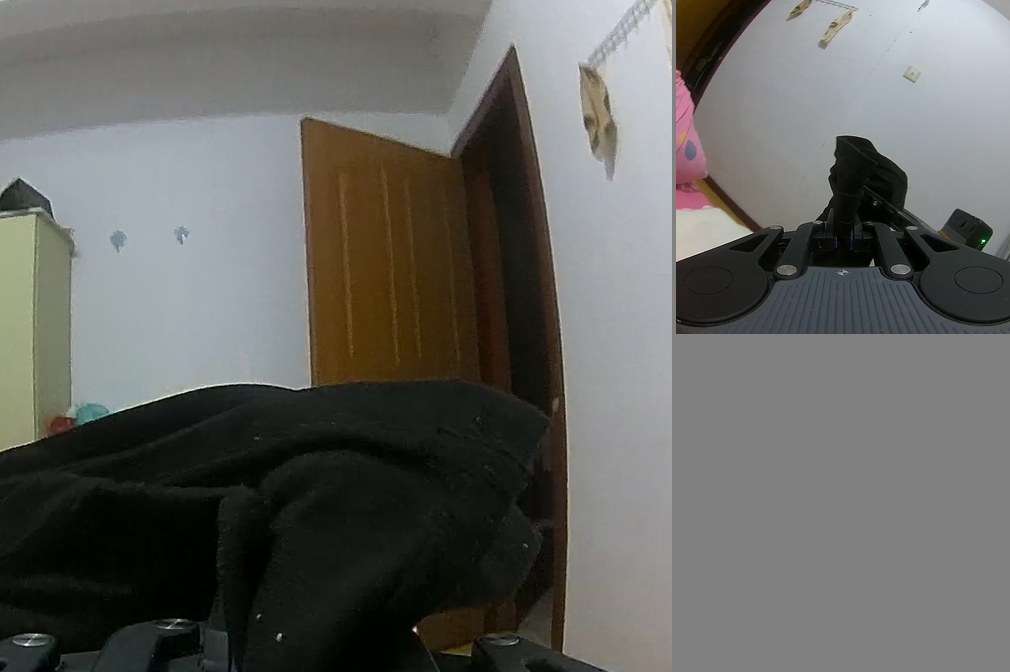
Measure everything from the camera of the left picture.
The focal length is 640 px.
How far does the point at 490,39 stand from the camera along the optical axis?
214.7 cm

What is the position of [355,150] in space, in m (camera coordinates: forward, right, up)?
(2.419, 0.085, 0.709)

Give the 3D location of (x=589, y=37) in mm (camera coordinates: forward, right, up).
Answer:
(1420, 640, 759)

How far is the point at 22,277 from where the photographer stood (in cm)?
212.7

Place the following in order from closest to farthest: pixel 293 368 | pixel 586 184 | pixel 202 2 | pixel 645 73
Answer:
pixel 645 73, pixel 586 184, pixel 202 2, pixel 293 368

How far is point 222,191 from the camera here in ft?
8.752

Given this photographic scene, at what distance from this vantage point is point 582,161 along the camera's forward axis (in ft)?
5.159

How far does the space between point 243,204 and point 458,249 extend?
903 millimetres

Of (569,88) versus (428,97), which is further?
(428,97)

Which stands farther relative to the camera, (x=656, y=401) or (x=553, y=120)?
(x=553, y=120)

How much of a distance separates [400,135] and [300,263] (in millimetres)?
750

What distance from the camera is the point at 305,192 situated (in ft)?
7.473

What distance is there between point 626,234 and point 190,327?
1724 mm

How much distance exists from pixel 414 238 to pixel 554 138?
865 millimetres

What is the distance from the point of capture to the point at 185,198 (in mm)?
2650

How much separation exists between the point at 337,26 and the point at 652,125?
188.3cm

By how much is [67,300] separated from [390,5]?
5.645 ft

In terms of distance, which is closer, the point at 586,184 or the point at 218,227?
the point at 586,184

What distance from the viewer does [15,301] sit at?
2.116 m

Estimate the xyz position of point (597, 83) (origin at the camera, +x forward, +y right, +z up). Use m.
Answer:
(1.403, 0.635, 0.624)

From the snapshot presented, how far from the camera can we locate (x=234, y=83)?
2731mm

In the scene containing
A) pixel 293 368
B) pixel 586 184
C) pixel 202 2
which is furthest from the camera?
pixel 293 368

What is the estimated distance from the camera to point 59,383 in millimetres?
2366
